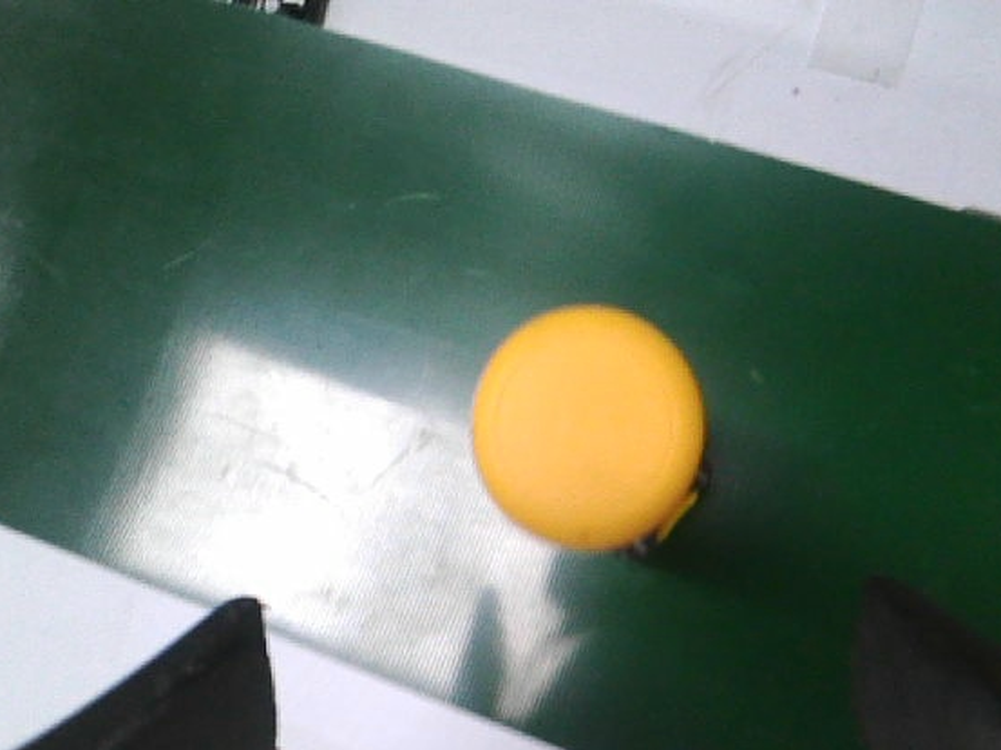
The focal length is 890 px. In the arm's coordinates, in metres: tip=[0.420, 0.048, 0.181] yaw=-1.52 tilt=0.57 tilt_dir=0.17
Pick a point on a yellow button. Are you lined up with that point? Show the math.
Yellow button: pixel (587, 406)
Where the gripper would land: (609, 630)
Error right in the picture ≈ 0.002 m
Error up in the picture ≈ 0.034 m
Picture right, in the arm's axes = (cos(yaw), sin(yaw)) = (cos(-1.52), sin(-1.52)) = (0.051, -0.999)
Picture up, in the arm's axes = (-sin(yaw), cos(yaw)) = (0.999, 0.051)
Move = error right × picture right + error up × picture up = 0.002 × (0.051, -0.999) + 0.034 × (0.999, 0.051) = (0.034, 0.000) m
New position = tip + move = (0.420, 0.048) + (0.034, 0.000) = (0.454, 0.048) m
Distance to move = √(0.034² + 0.000²) = 0.034 m
Lined up (within 0.02 m)? 0.034 ≥ 0.02, so no
